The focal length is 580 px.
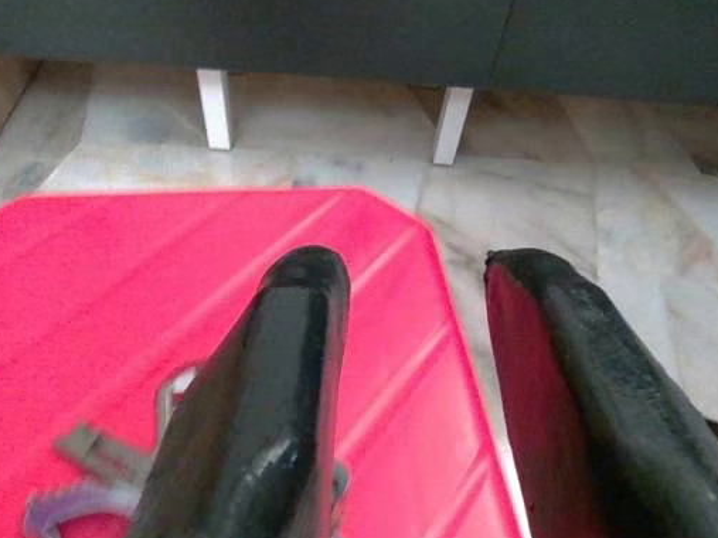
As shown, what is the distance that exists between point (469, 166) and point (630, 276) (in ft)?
1.123

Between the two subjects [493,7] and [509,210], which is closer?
[493,7]

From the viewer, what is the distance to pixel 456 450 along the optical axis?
0.243 metres

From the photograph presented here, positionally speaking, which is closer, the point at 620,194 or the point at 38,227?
the point at 38,227

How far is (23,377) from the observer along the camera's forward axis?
248 mm

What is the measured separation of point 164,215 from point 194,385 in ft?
0.851

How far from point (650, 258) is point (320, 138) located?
24.42 inches

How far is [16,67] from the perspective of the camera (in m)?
1.033

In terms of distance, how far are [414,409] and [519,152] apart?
0.923 meters

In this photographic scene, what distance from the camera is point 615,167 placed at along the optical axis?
3.533ft

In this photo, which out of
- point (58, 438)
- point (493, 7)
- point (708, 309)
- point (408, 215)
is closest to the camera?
point (58, 438)

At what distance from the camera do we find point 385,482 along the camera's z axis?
0.756 feet

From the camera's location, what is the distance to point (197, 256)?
0.958 ft

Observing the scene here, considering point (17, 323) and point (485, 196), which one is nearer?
point (17, 323)

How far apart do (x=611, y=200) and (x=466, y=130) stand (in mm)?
303

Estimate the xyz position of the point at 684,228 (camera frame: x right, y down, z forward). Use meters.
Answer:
(0.584, -0.073, 0.990)

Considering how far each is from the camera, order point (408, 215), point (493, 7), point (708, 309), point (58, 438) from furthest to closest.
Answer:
point (708, 309) → point (493, 7) → point (408, 215) → point (58, 438)

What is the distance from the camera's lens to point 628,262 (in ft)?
3.037

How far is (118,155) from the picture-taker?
0.991 metres

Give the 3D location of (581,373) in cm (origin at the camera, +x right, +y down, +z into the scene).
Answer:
(2.4, 1.1, 6.0)

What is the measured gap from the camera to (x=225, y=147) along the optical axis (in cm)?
101.7

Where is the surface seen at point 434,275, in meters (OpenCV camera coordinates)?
(0.041, 0.003, 0.309)

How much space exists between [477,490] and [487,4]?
67.6cm
